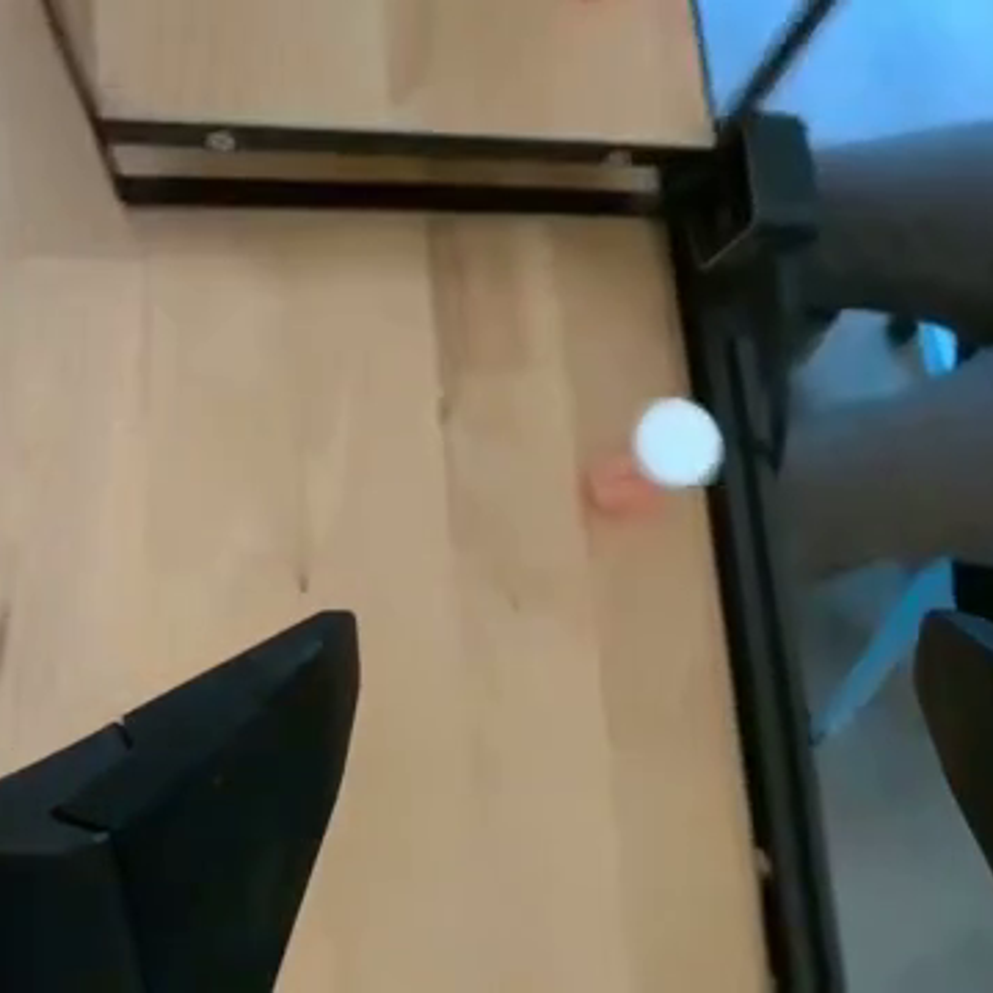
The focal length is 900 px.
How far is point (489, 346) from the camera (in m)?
0.321
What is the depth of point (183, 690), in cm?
8.0
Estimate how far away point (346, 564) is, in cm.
29.2
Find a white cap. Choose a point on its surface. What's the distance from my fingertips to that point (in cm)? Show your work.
Where the fingertips would meet: pixel (633, 661), depth ~ 11.0 cm
White cap: pixel (674, 431), depth ~ 26.3 cm
Forward = object depth - fingertip depth = 26.3 - 11.0 = 15.3 cm
Right of the fingertips ~ 2.6 cm
Down from the fingertips ~ -4.1 cm
Straight-line distance = sqrt(forward**2 + right**2 + down**2) = sqrt(15.3**2 + 2.6**2 + (-4.1)**2) = 16.1 cm
